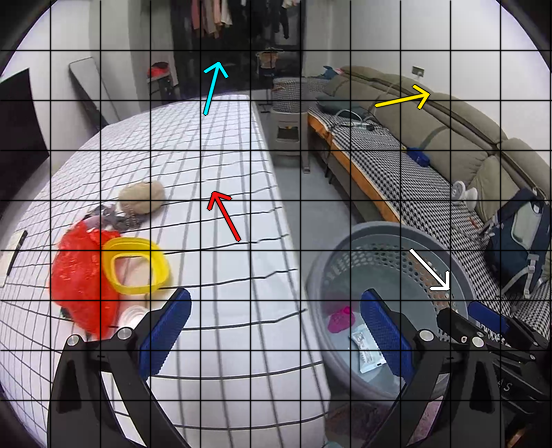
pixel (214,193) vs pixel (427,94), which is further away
pixel (427,94)
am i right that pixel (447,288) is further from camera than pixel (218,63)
No
